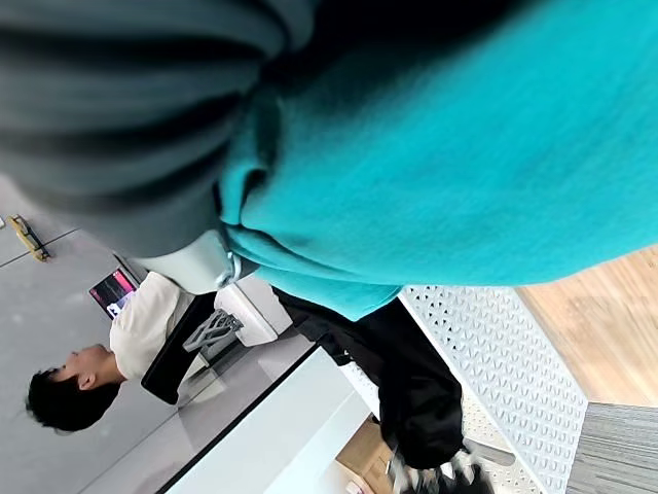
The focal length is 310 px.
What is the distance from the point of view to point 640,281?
0.881 ft

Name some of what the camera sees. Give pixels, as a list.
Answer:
- seated person (144, 319)

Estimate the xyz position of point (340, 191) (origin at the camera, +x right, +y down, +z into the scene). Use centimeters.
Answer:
(0.4, -1.5, 6.8)

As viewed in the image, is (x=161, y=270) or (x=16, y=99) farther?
(x=161, y=270)

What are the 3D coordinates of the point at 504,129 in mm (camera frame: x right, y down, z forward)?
(43, -30, 72)

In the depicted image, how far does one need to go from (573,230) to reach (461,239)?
0.031 m

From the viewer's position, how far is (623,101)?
50mm

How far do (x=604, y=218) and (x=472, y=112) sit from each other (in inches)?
1.47

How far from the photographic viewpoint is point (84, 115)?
51 mm

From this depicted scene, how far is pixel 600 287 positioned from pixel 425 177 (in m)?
0.332

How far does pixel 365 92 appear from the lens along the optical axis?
56mm

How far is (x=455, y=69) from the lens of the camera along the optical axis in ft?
0.167

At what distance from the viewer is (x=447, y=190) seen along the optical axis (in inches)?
3.19

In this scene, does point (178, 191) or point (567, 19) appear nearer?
point (567, 19)

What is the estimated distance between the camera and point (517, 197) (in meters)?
0.081

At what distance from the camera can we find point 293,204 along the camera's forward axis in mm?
74

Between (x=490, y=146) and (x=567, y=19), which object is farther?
(x=490, y=146)
